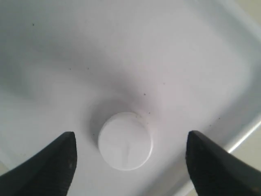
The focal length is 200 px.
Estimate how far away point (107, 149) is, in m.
0.155
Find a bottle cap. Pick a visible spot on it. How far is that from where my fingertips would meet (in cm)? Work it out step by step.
Where the fingertips would meet: pixel (132, 146), depth ~ 12.0 cm
Bottle cap: pixel (125, 140), depth ~ 15.5 cm
Ahead = object depth - fingertip depth = 15.5 - 12.0 = 3.5 cm
Right of the fingertips ~ -0.5 cm
Down from the fingertips ~ 0.5 cm
Distance = sqrt(ahead**2 + right**2 + down**2) = sqrt(3.5**2 + (-0.5)**2 + 0.5**2) = 3.6 cm
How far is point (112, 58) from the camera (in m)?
0.152
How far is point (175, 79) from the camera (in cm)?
15.0
